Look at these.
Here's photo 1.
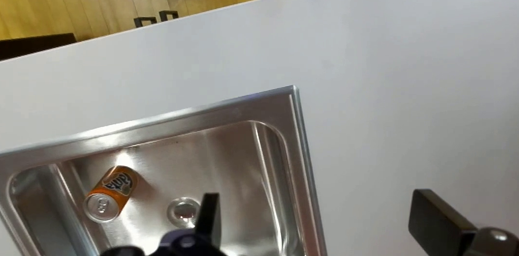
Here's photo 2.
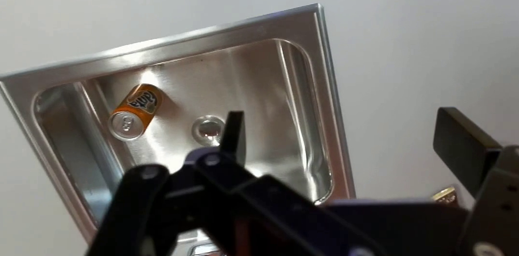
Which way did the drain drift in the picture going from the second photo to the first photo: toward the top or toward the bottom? Toward the bottom.
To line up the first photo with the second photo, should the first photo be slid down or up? Up.
